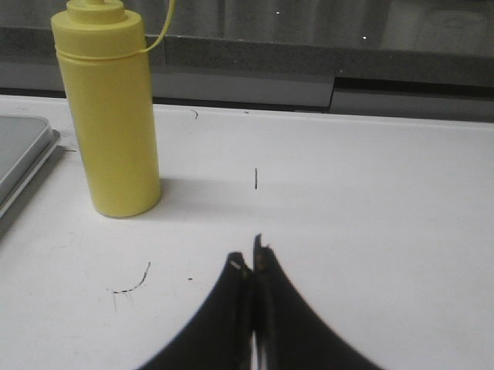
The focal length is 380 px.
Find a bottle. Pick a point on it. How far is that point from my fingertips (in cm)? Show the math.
Where the fingertips would meet: at (254, 280), depth ≈ 11.7 cm
Bottle: at (100, 42), depth ≈ 24.9 cm
Forward = object depth − fingertip depth = 24.9 − 11.7 = 13.2 cm
Right of the fingertips ≈ -9.7 cm
Down from the fingertips ≈ -11.9 cm
Distance = √(forward² + right² + down²) = √(13.2² + (-9.7)² + (-11.9)²) = 20.2 cm
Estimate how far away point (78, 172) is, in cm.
39.0
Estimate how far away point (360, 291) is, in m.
0.285
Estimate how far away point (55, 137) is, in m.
0.403
